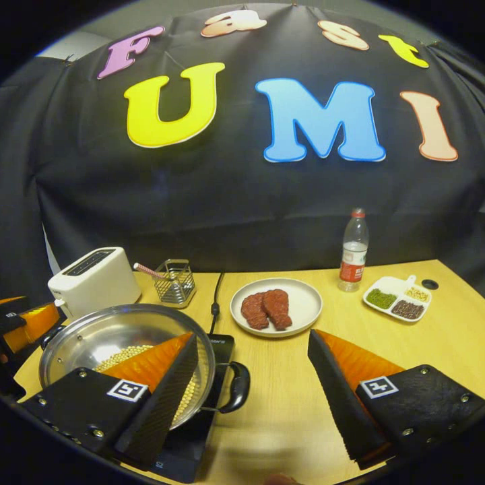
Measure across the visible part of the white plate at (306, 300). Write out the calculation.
Actual size ≈ 20.1 cm
Edge pixels: (230, 307), (321, 307)
Apparent size = 321 − 230 = 91 px
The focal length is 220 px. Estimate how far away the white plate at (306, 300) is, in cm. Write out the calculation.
Depth = focal length × actual size ÷ apparent size = 220 × 20.1 ÷ 91 = 48.6 cm
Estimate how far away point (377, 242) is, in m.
0.573
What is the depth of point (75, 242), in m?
0.593
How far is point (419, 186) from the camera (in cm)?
48.4
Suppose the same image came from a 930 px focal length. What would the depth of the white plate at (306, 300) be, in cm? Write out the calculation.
Depth = focal length × actual size ÷ apparent size = 930 × 20.1 ÷ 91 = 205.4 cm
